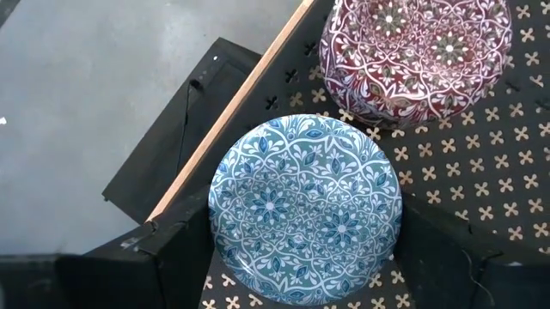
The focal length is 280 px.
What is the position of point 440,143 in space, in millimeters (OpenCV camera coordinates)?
(144, -12, 244)

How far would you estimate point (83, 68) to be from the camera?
40.91 inches

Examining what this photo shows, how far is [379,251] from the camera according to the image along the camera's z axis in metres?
0.085

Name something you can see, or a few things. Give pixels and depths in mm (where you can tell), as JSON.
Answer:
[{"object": "blue patterned candle stick holder", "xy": [305, 206], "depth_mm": 84}, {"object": "pink patterned holder", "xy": [417, 51]}]

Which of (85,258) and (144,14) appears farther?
(144,14)

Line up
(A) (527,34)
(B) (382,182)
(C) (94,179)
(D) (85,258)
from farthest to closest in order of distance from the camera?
(C) (94,179)
(A) (527,34)
(B) (382,182)
(D) (85,258)

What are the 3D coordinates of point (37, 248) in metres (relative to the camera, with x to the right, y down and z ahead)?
(-0.896, 0.340, 1.029)

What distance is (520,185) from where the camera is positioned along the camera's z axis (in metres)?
0.241

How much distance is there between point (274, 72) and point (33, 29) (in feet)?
4.269

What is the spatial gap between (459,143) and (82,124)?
1.195 metres

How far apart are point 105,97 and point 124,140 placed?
7.07 inches

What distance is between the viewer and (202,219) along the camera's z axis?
0.082 m

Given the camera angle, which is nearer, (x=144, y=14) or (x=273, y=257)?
(x=273, y=257)

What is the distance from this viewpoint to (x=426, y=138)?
24.5 cm

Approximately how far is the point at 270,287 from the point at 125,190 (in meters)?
0.612

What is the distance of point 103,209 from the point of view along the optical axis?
1014 millimetres

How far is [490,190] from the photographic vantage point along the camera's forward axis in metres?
0.242

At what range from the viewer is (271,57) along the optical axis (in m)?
0.242
